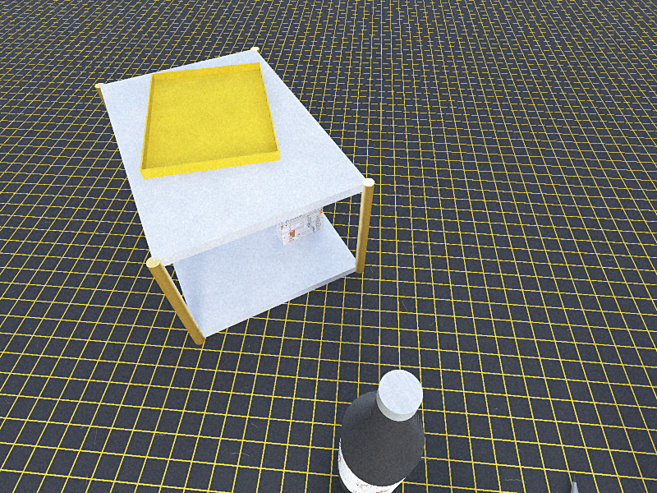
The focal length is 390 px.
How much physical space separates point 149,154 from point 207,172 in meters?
0.096

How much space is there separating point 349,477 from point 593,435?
35.8 centimetres

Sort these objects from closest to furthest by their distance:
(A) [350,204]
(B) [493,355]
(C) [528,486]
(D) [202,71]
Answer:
(C) [528,486] < (B) [493,355] < (D) [202,71] < (A) [350,204]

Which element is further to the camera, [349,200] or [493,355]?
[349,200]

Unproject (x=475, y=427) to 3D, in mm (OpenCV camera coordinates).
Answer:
(199, 246, 536)

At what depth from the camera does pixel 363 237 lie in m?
0.613

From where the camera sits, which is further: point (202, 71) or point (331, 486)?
point (202, 71)

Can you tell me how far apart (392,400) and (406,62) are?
1107 mm

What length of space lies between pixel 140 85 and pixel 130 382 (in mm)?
494

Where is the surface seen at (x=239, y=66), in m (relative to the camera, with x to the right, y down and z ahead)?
(-0.159, -0.321, 0.703)

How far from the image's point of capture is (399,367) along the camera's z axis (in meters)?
0.588

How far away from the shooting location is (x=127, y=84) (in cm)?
68.9

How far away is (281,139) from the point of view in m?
0.593

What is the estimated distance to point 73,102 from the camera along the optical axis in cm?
102.5

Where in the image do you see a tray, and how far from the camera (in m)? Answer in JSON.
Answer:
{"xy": [207, 121], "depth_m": 0.616}

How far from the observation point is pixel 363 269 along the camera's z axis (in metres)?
0.687

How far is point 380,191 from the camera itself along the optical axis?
0.818 meters

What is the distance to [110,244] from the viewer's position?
73.3cm

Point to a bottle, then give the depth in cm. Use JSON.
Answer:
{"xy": [382, 435], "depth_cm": 31.0}
